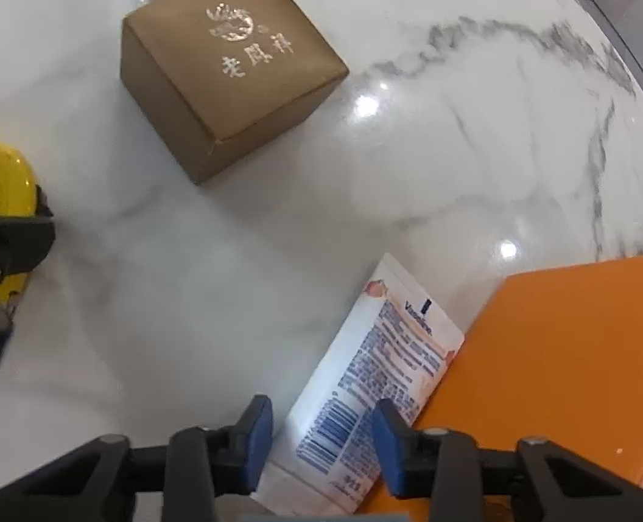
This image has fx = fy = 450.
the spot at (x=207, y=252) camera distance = 16.7 centimetres.
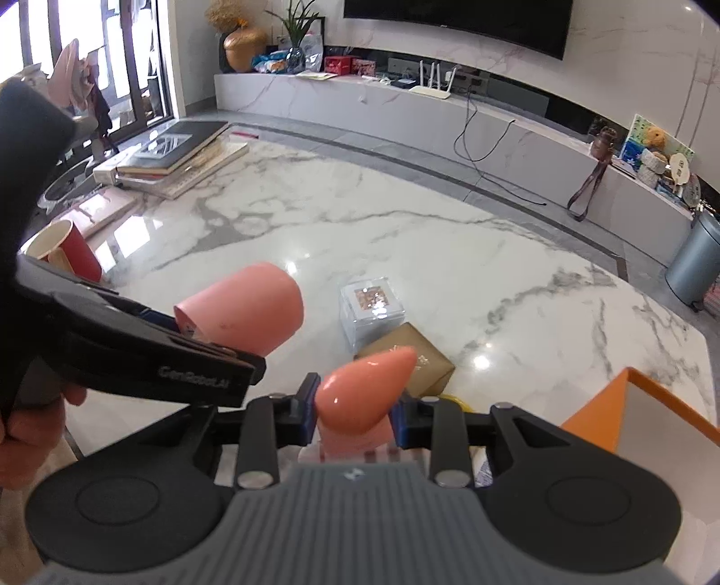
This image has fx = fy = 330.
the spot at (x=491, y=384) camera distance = 29.1 centimetres.
